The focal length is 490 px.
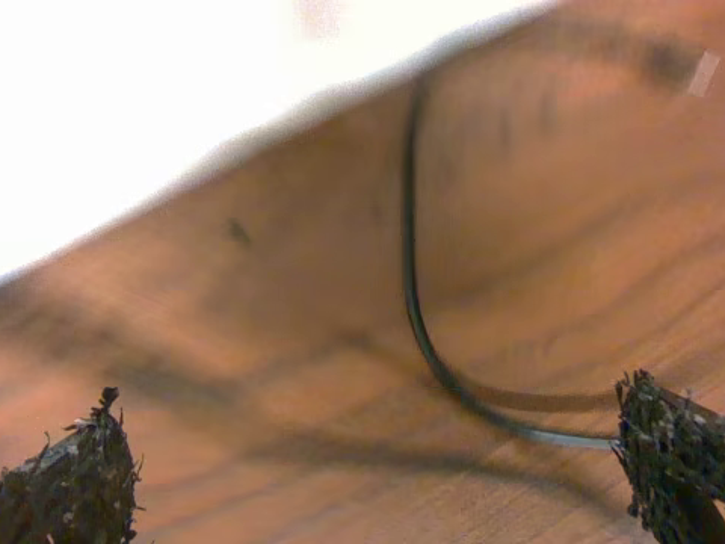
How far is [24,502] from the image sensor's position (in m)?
0.068

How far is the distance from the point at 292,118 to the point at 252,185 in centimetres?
3.7

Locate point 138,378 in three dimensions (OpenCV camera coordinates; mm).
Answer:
(-89, 42, 193)

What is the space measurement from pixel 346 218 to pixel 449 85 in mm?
82

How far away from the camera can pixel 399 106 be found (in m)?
0.226

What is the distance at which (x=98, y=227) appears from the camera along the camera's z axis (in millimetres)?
212

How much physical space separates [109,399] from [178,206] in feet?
0.277

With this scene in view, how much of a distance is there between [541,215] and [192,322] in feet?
0.500

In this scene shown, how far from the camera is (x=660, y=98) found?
0.733 ft

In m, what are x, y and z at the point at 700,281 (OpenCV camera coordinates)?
(0.137, 0.004, 0.199)

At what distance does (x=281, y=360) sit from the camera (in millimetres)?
194

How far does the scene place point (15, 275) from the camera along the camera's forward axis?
0.677 ft

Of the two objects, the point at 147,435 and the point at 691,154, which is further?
the point at 691,154

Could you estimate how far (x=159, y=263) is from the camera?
206mm

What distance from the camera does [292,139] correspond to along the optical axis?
222 mm

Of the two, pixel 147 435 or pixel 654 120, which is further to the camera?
pixel 654 120

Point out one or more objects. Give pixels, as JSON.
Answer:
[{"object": "dark cord", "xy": [413, 280]}]
